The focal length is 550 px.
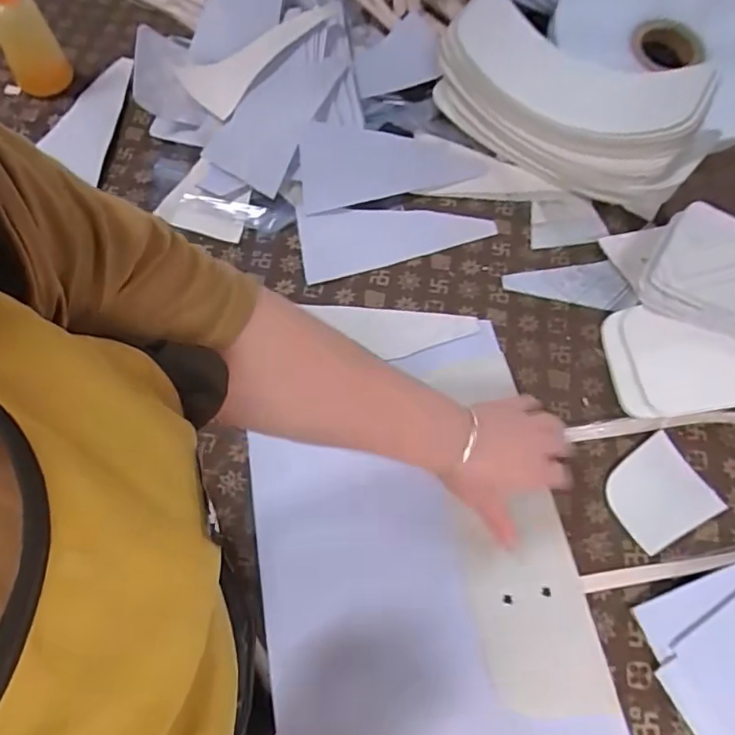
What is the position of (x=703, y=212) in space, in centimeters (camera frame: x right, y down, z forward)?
(33.4, -15.4, 56.8)

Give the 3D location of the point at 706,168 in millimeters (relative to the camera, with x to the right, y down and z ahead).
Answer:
(408, -240, 689)

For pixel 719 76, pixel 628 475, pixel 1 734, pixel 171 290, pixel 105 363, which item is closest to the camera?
pixel 1 734

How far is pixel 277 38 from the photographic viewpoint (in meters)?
0.723

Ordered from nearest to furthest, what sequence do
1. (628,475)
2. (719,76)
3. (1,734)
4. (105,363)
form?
(1,734) → (105,363) → (628,475) → (719,76)

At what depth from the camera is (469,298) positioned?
2.052 ft

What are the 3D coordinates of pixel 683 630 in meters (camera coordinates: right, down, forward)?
(0.261, 0.217, 0.464)

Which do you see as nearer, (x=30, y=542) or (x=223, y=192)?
(x=30, y=542)

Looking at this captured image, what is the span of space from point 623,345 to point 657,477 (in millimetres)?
134

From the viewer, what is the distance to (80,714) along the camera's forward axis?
0.546ft

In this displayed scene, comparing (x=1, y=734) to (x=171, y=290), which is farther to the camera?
(x=171, y=290)

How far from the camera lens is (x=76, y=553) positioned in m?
0.168

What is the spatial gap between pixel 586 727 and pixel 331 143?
25.15 inches

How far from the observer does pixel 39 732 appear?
15.7 cm

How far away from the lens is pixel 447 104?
70.8cm

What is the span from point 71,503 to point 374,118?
0.671 metres

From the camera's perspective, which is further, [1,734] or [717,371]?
[717,371]

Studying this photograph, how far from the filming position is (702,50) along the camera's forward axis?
0.731 m

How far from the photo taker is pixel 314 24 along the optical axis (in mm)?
741

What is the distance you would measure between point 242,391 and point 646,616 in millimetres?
386

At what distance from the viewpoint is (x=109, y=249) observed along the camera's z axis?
0.239 metres

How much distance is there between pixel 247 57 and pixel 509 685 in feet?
2.510

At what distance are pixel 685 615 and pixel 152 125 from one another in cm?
76.1
